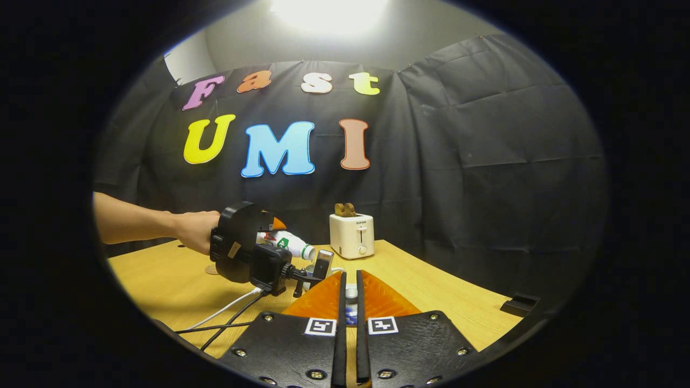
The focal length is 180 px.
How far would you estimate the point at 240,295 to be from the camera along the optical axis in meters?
0.273

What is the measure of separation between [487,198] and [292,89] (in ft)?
3.812

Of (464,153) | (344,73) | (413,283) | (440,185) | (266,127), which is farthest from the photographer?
(344,73)

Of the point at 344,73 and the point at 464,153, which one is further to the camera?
the point at 344,73

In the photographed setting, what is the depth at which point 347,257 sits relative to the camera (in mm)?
555

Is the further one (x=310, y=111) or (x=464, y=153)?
(x=310, y=111)

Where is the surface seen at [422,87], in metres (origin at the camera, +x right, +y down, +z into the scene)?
(0.460, -0.759, 0.750)

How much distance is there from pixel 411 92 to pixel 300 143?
2.562 feet

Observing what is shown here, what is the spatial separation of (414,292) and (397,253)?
28.9 centimetres

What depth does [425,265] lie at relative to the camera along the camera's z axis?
446 millimetres

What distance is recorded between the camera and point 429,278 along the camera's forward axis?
0.358 metres

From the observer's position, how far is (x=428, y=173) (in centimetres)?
71.6

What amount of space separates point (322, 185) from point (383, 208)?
32.5 centimetres

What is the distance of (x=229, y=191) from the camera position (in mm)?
678

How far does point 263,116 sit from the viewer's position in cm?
74.8

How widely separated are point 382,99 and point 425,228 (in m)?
0.905

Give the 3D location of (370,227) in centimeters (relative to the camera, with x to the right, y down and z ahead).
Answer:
(8.0, 11.2, 57.4)

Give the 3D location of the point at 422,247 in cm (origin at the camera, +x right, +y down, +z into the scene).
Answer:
(34.0, 24.5, 68.6)

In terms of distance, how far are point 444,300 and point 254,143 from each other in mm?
977

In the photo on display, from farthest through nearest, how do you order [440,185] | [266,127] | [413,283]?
[266,127], [440,185], [413,283]

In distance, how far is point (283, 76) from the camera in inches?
31.08

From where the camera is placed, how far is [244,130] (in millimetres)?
715
